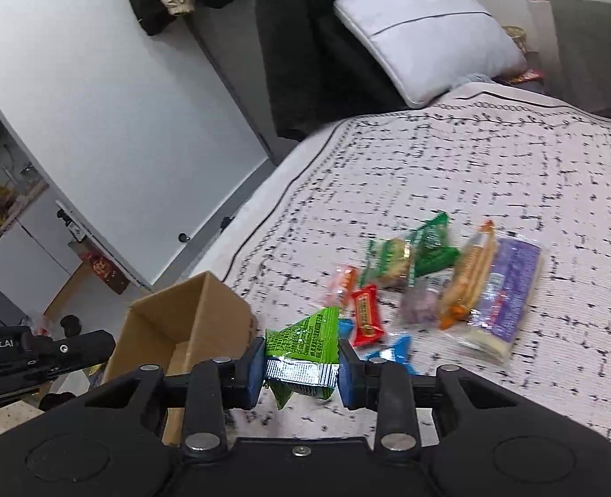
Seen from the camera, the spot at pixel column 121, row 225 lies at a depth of 47.9 in.
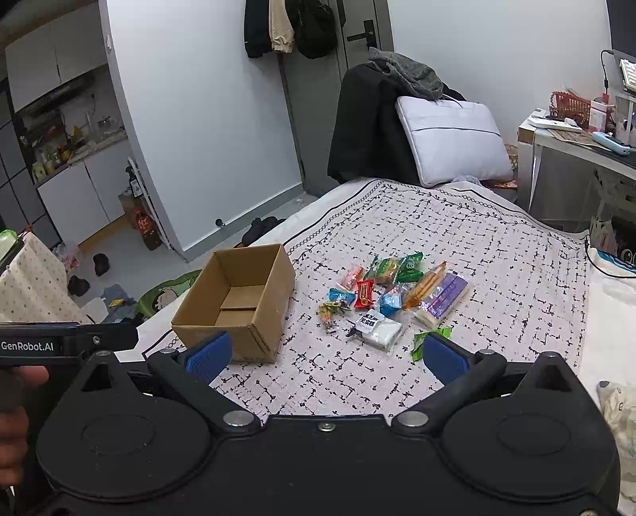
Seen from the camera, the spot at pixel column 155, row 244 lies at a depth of 64.6 in.
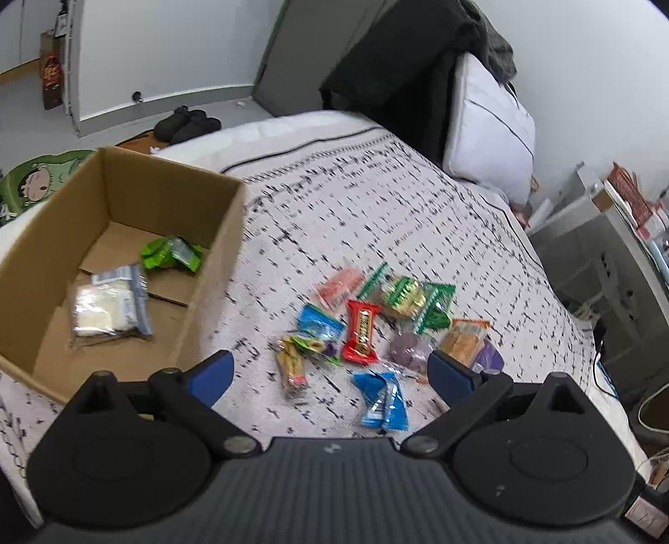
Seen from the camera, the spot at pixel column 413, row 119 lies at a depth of 20.8 in.
